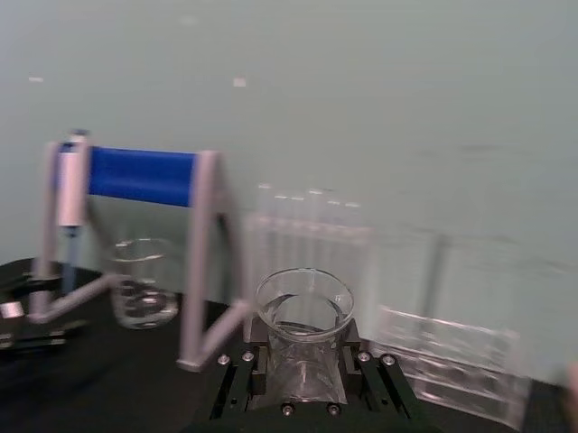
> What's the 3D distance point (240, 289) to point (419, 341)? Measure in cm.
27.3
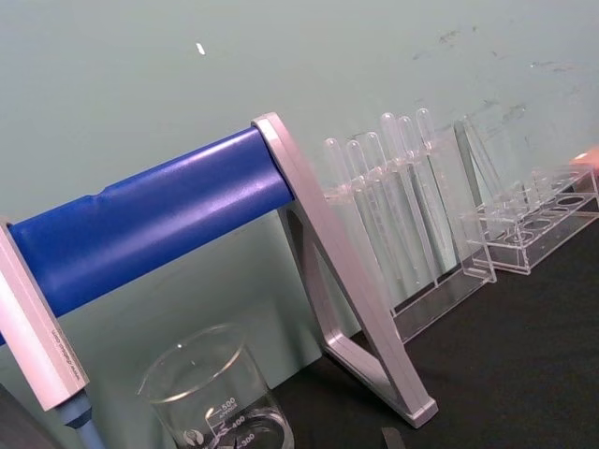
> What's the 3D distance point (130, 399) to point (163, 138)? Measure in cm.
27.5
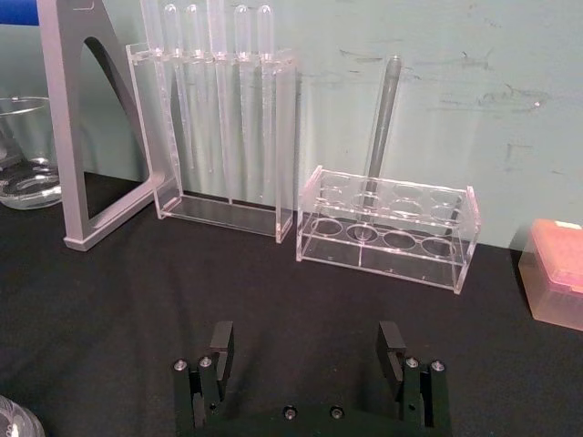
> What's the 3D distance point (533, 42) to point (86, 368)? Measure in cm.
42.4
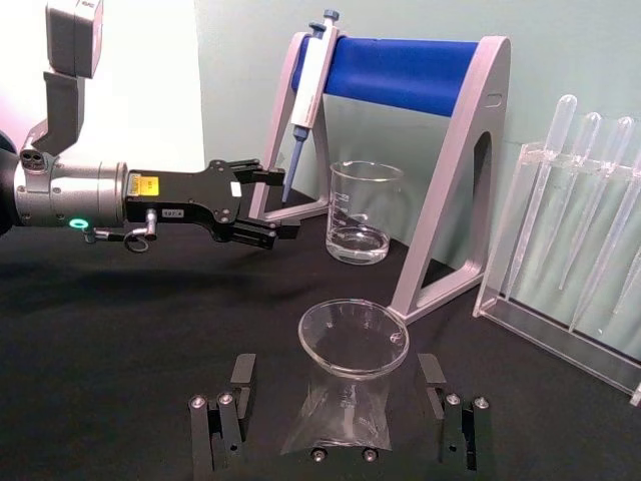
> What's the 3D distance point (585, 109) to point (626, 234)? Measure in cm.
12.5
